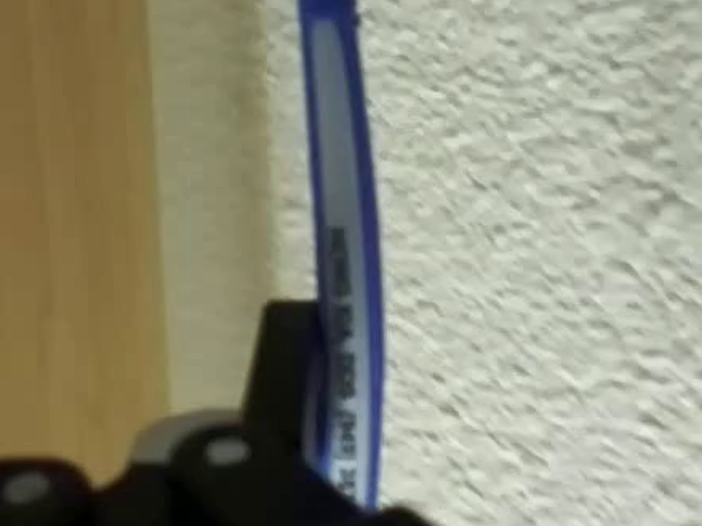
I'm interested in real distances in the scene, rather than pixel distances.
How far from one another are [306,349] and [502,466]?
0.489 ft

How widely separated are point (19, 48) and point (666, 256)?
166 millimetres

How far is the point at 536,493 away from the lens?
0.28 metres

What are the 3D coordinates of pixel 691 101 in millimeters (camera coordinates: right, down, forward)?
(70, -33, 238)

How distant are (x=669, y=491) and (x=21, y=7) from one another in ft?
0.64

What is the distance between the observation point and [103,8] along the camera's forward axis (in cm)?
30.9

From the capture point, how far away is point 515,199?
10.89 inches

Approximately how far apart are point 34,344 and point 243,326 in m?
0.08

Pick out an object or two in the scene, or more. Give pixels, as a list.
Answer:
- toothbrush (343, 165)

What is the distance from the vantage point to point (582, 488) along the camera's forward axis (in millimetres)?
263

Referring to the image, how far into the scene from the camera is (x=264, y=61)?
34.6cm

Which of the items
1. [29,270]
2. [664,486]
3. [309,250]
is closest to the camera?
[664,486]

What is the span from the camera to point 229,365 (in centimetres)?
35.6

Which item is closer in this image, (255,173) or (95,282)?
(95,282)

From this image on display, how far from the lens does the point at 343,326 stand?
15.2 centimetres

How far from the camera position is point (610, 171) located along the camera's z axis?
0.26 metres

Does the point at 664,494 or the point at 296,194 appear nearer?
the point at 664,494

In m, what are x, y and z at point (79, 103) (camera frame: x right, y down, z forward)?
(-0.070, -0.041, 0.303)
